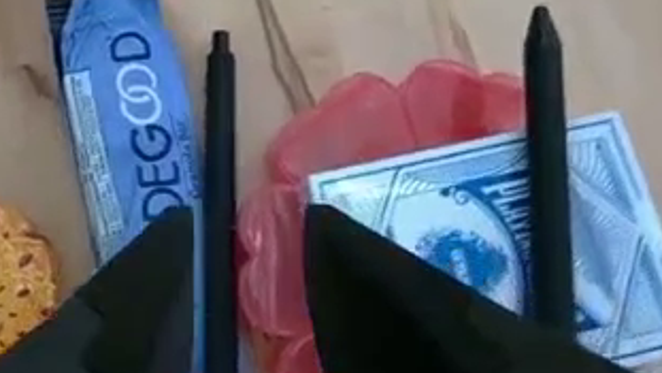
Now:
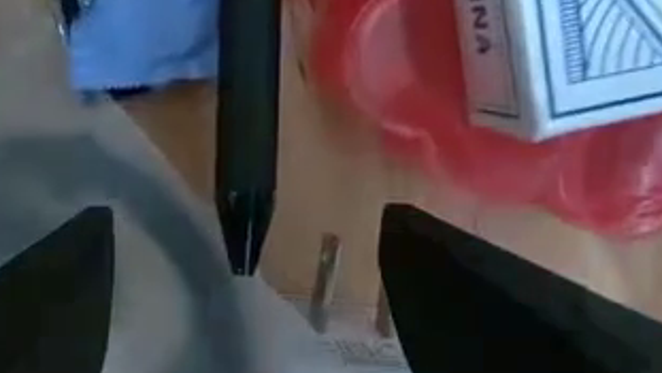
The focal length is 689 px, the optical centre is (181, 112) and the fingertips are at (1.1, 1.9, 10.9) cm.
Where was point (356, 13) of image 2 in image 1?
[286, 346]
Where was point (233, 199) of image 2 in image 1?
out of view
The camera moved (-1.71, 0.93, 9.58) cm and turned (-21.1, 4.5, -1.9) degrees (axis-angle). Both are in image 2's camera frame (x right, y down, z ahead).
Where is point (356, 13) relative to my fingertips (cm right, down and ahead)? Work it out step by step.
In image 1: (286, 346)
Lens distortion: small
Corrected for the turn = (286, 346) rotated by (21.1, -4.5, 1.9) degrees = (223, 85)
Shift in x = 223 - 356 = -133 px
Pixels from centre = 223 - 181 = 42 px
Depth = (focal length × move right - pixels from centre × move ahead) / shift = (689 × (-1.71) - 42 × 9.58) / (-133) = (-1178.19 - 402.36) / (-133) = -1580.55 / (-133) = 11.9 cm
Right of the camera = (x - centre x) × depth / focal length = (356 - 181) × 11.9 / 689 = 3.0 cm
Down from the camera = (y - centre y) × depth / focal length = (13 - 112) × 11.9 / 689 = -1.7 cm
From the fingertips = (right, down, depth) - fingertips = (3.0, -1.7, 11.9) - (1.1, 1.9, 10.9) = (1.9, -3.6, 1.0) cm
Between the fingers? no
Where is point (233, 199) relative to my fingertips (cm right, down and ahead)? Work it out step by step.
In image 1: out of view, so can't triangulate
Depth by eye ≈ 11.5 cm
Right of the camera = (x - centre x) × depth / focal length = (233 - 181) × 11.5 / 689 = 0.9 cm
Down from the camera = (y - centre y) × depth / focal length = (199 - 112) × 11.5 / 689 = 1.5 cm
From the fingertips = (right, down, depth) - fingertips = (0.9, 1.5, 11.5) - (1.1, 1.9, 10.9) = (-0.2, -0.4, 0.6) cm
Between the fingers? maybe
